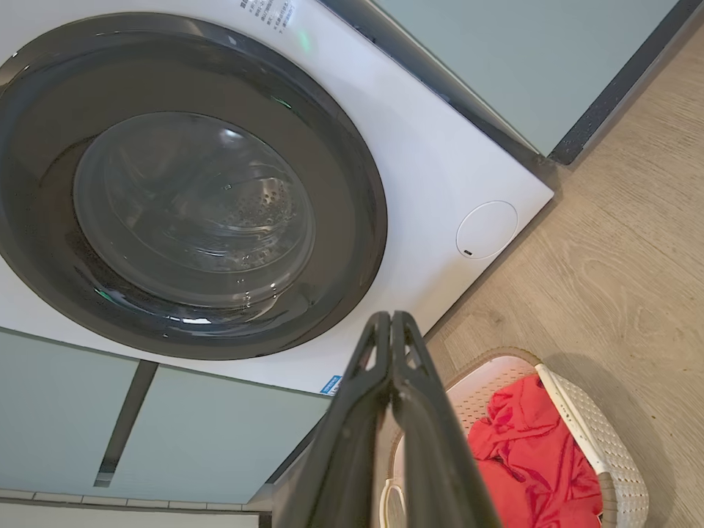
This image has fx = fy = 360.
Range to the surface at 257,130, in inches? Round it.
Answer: 17 inches
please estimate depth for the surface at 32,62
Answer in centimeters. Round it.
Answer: 37 centimeters
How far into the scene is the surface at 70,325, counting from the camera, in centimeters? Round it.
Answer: 58 centimeters
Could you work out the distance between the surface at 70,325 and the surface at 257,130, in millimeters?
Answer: 426 millimeters
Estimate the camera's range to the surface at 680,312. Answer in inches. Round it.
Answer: 15 inches
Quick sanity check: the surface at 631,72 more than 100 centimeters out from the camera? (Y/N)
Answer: N
